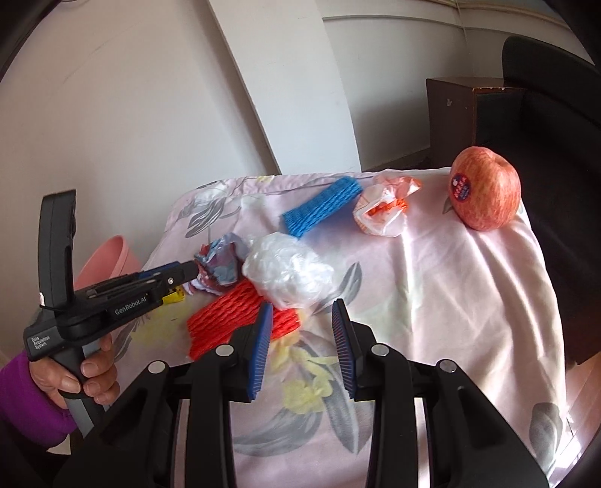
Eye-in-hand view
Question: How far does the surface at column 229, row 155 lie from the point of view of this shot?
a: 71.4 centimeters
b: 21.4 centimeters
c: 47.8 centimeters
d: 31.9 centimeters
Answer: a: 71.4 centimeters

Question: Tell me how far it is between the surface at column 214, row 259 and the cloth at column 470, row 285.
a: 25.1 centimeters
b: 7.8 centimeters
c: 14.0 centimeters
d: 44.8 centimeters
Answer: a: 25.1 centimeters

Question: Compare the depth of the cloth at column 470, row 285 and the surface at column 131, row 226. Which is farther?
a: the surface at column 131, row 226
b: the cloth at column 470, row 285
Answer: a: the surface at column 131, row 226

